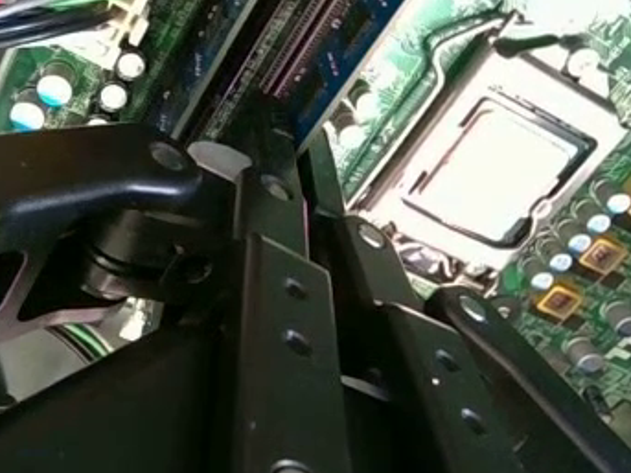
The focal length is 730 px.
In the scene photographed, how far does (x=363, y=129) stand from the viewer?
0.183 meters

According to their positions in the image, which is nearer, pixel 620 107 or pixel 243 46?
pixel 243 46

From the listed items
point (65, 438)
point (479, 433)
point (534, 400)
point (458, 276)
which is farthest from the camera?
point (458, 276)

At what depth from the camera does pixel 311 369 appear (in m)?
0.086

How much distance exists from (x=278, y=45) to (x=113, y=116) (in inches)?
1.63

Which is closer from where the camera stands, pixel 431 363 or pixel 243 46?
pixel 431 363

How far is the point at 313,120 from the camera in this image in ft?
0.507

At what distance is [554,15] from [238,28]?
0.076 metres

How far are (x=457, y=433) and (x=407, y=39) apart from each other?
0.356ft

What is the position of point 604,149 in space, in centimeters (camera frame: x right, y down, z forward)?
(7.2, -2.2, 19.2)

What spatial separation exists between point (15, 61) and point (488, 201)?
12.2 centimetres

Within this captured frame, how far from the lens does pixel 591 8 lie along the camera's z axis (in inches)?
6.82

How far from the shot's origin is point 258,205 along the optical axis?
120mm

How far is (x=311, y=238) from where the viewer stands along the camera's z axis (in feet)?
0.443

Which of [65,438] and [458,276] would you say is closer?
[65,438]

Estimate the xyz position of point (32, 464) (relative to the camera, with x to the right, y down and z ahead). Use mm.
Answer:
(-26, 21, 65)

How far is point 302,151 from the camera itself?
6.07 inches

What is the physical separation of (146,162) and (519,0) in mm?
103

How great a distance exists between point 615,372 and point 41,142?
210mm

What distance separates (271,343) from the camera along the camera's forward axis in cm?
8.7

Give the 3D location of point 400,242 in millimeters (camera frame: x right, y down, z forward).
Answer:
(22, 1, 201)

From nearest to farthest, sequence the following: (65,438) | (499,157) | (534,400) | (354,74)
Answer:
(65,438), (534,400), (354,74), (499,157)

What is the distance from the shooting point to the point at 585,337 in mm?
238
